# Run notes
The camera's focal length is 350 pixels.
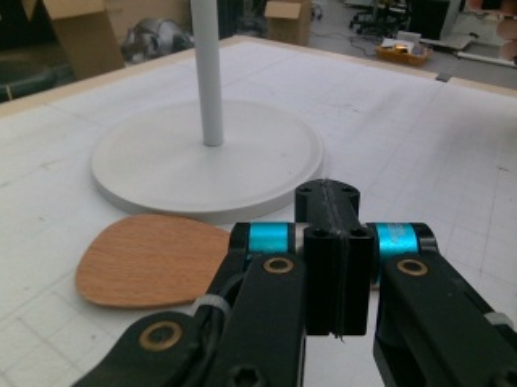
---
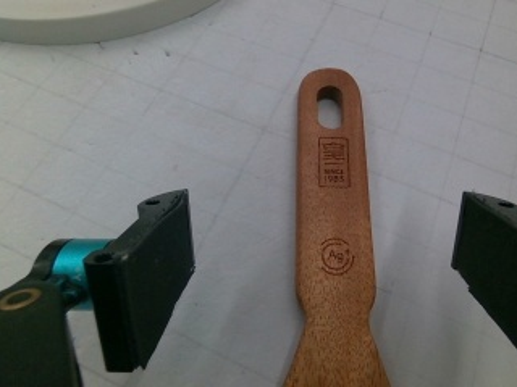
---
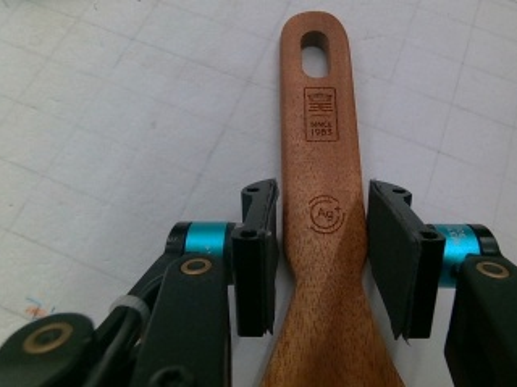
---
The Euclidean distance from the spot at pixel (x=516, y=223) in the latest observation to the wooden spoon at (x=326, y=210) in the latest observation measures 6.9 cm.
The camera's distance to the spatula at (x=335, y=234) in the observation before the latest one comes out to 11.1 cm.
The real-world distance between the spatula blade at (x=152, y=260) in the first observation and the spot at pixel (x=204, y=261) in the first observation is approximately 3.1 cm.
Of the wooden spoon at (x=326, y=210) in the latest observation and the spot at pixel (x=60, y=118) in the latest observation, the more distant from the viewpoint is the spot at pixel (x=60, y=118) in the latest observation.
